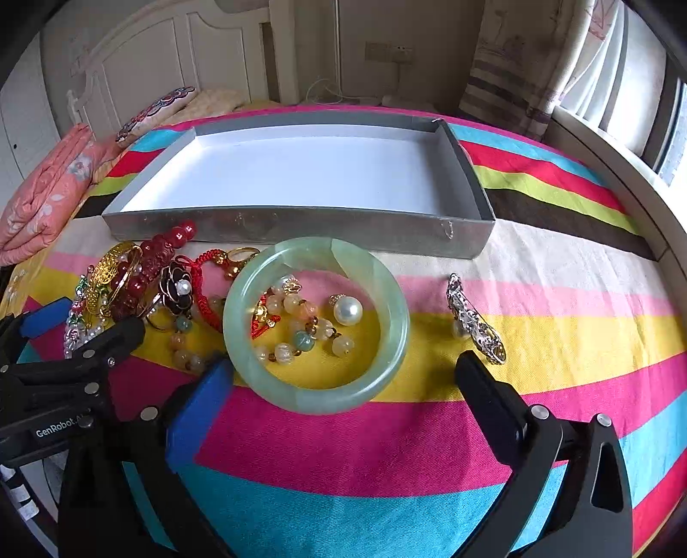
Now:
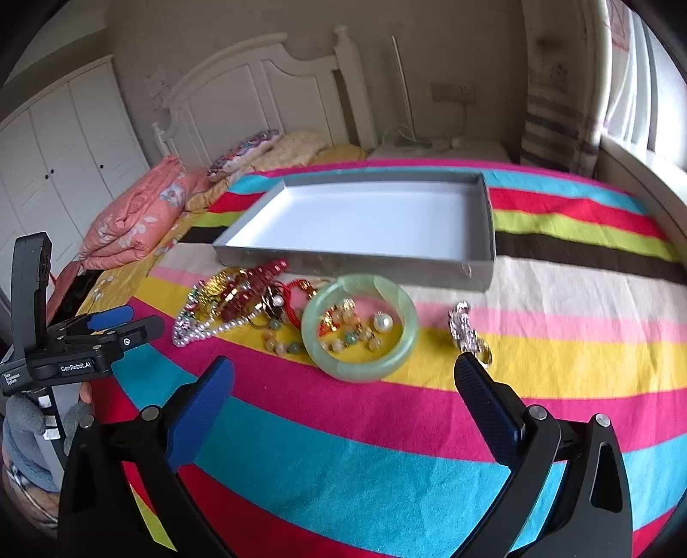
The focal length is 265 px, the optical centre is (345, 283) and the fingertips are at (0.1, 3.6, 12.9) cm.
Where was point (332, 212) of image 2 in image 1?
[254, 158]
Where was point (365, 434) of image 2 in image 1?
[356, 485]
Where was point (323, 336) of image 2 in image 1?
[257, 338]
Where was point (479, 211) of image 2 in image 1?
[441, 161]
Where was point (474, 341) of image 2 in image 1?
[480, 328]
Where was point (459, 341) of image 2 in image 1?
[464, 329]
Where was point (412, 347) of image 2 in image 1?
[405, 349]
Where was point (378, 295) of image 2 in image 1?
[338, 269]
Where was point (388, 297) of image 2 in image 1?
[353, 271]
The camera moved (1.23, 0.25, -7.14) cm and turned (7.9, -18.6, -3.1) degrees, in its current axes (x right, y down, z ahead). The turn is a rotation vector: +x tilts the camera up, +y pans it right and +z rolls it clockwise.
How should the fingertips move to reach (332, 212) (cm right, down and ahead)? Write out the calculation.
In image 1: (254, 158)
Lens distortion: too large to triangulate
Depth by eye ≈ 32.5 cm
Right of the camera ≈ -1.6 cm
Down from the camera ≈ -9.0 cm
Offset = (right, down, depth) − fingertips = (-1.6, -9.0, 32.5) − (0.1, 3.6, 12.9) = (-1.7, -12.6, 19.6) cm
Between the fingers? no
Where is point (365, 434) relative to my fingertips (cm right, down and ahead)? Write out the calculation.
In image 1: (356, 485)
Lens distortion: too large to triangulate
Depth by eye ≈ 13.8 cm
Right of the camera ≈ 1.2 cm
Down from the camera ≈ 8.9 cm
Offset = (right, down, depth) − fingertips = (1.2, 8.9, 13.8) − (0.1, 3.6, 12.9) = (1.1, 5.3, 0.9) cm
Between the fingers? no
